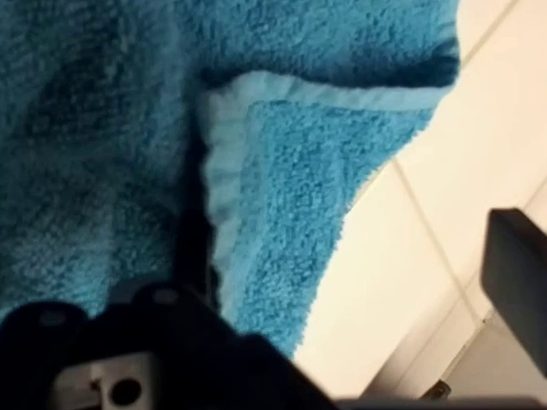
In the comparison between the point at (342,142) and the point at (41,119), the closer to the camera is the point at (41,119).
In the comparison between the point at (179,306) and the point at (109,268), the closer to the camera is the point at (179,306).
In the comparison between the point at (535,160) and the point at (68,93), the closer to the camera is the point at (68,93).
